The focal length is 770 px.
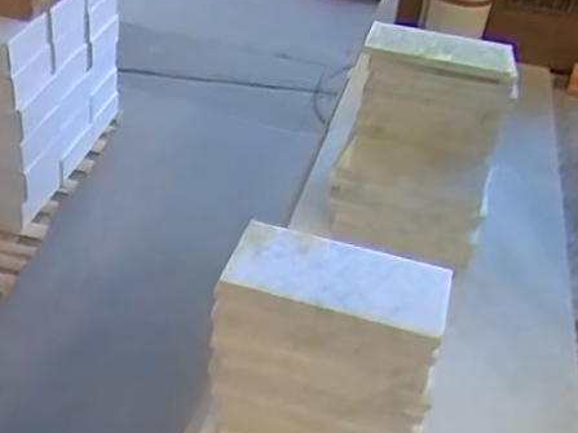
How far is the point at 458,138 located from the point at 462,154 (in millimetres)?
22

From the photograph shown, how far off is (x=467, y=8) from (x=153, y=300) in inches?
34.61

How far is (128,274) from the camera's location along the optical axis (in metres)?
1.66

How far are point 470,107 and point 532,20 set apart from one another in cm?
49.5

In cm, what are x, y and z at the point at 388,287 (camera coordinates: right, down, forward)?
(6.8, 4.9, 53.4)

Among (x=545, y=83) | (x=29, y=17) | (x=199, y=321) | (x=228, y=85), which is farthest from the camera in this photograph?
(x=228, y=85)

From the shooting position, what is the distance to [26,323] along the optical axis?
5.223 ft

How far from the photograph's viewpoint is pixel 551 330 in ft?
2.45

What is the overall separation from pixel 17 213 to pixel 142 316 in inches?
14.43

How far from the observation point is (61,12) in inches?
62.64

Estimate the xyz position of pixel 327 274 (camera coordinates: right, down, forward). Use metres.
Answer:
(0.027, 0.041, 0.540)

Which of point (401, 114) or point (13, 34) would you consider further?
point (13, 34)

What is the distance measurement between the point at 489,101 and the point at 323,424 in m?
0.41

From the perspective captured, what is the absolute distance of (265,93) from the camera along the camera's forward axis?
2.32m

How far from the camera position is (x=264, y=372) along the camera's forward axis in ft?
1.80

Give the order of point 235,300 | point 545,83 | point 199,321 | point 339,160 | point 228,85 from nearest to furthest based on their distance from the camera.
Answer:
point 235,300 < point 339,160 < point 545,83 < point 199,321 < point 228,85

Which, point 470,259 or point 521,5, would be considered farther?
point 521,5

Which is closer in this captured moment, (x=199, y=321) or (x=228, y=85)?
(x=199, y=321)

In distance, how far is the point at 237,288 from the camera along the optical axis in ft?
1.71

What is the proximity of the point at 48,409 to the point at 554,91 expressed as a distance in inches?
43.46

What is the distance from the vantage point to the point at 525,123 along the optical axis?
1.04 m

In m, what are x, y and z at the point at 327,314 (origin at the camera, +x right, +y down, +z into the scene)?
(0.026, 0.066, 0.517)

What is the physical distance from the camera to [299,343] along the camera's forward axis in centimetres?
53.2
